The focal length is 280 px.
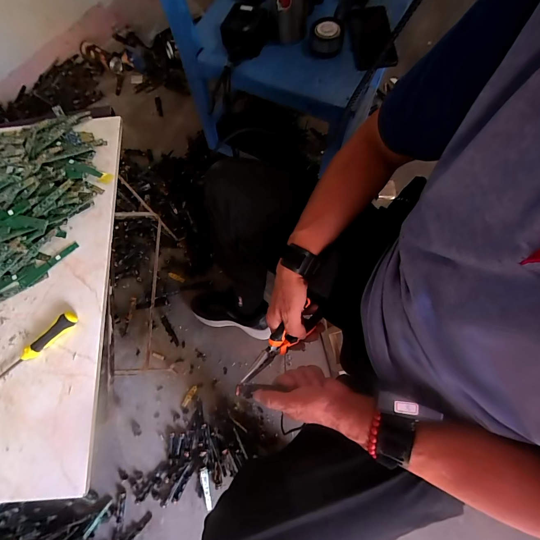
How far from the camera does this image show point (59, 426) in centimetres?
37.0

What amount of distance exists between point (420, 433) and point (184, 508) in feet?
2.250

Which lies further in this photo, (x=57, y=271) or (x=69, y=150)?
(x=69, y=150)

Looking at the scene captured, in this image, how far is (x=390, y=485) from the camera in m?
0.317

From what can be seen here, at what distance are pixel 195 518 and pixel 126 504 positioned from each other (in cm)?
17.2

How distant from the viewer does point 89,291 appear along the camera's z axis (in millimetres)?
426

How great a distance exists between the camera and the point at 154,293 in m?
0.868

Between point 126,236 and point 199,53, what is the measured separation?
1.840ft

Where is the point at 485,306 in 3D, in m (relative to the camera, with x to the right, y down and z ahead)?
(0.193, 0.032, 0.254)

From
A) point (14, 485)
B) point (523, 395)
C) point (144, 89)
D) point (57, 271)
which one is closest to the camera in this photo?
point (523, 395)

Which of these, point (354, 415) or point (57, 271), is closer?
point (354, 415)

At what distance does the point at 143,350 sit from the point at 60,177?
533 mm

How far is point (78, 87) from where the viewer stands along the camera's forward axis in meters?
1.000

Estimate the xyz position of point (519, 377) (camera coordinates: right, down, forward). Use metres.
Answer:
(0.208, 0.089, 0.237)

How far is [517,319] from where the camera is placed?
0.228 meters

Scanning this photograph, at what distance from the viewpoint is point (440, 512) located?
321 mm

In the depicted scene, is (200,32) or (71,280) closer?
(71,280)

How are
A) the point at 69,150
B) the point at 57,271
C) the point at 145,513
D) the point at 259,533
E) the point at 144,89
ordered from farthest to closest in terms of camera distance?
1. the point at 144,89
2. the point at 145,513
3. the point at 69,150
4. the point at 57,271
5. the point at 259,533

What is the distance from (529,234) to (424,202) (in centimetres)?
10.5

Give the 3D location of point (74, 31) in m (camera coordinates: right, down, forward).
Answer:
(-0.618, -0.755, 0.903)

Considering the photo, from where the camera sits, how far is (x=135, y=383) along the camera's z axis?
0.783 m

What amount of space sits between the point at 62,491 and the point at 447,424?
455 millimetres

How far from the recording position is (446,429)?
304 millimetres
